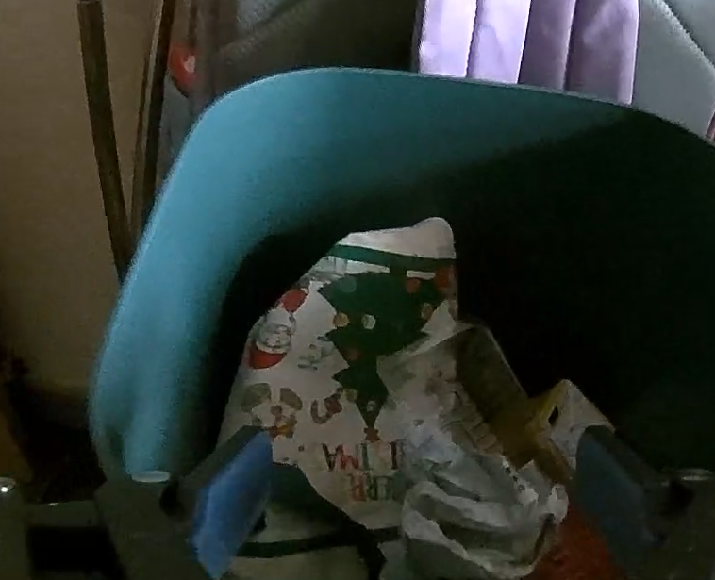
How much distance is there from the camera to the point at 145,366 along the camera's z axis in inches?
7.88

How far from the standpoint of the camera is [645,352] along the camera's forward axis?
0.323m

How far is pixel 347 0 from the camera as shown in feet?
1.020

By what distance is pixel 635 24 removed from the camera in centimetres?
30.2

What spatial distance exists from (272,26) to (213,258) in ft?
0.402

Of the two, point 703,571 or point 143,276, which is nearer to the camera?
point 703,571

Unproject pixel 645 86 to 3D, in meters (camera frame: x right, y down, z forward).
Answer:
(0.151, -0.108, 0.342)

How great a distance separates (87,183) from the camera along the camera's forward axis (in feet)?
2.114

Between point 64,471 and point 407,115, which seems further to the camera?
point 64,471

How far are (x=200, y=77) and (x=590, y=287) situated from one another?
23.4 cm

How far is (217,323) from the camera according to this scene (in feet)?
0.994

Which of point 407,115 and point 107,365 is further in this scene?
point 407,115

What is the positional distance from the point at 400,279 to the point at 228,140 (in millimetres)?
98

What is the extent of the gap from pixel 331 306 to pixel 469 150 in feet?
0.308

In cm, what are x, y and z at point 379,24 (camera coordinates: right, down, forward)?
(0.9, -12.5, 31.7)

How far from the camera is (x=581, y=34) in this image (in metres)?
0.309

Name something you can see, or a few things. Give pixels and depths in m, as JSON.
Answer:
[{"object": "teal bin", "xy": [338, 134], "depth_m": 0.304}]

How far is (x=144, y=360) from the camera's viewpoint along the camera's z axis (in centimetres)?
20.0
